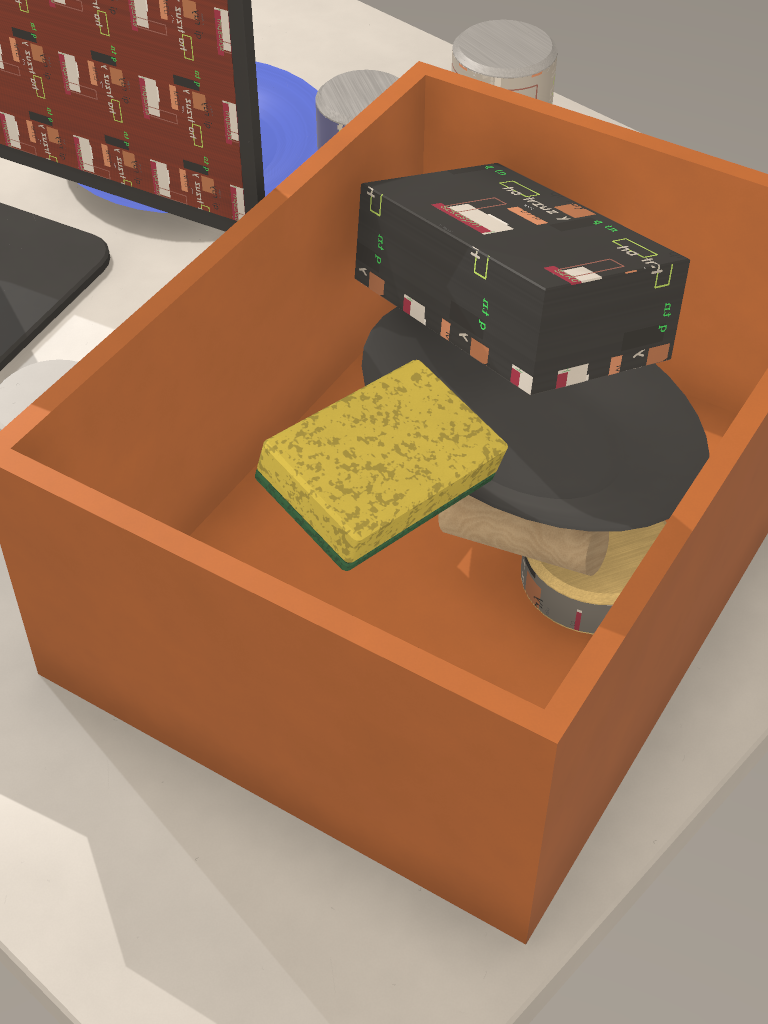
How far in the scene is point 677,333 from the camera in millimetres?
918

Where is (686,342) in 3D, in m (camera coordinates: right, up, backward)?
(0.189, 0.106, -0.918)

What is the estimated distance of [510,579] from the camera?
33.12 inches

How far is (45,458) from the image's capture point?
2.311 ft

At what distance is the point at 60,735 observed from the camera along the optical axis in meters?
0.773

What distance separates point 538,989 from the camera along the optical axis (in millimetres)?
680

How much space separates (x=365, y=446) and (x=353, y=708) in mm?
142

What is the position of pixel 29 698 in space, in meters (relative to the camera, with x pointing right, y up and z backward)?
(-0.190, -0.100, -0.789)

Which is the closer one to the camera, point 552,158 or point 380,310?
point 552,158

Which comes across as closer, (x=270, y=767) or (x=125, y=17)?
(x=270, y=767)

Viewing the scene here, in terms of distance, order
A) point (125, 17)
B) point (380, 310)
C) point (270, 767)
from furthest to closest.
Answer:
point (380, 310)
point (125, 17)
point (270, 767)

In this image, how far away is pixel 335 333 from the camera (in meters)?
0.927

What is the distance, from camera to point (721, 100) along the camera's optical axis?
249.3 cm

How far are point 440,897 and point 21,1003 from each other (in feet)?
2.802

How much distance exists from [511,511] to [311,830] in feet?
0.623

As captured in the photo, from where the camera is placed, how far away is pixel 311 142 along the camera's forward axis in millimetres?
1119

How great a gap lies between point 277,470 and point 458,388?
180 mm
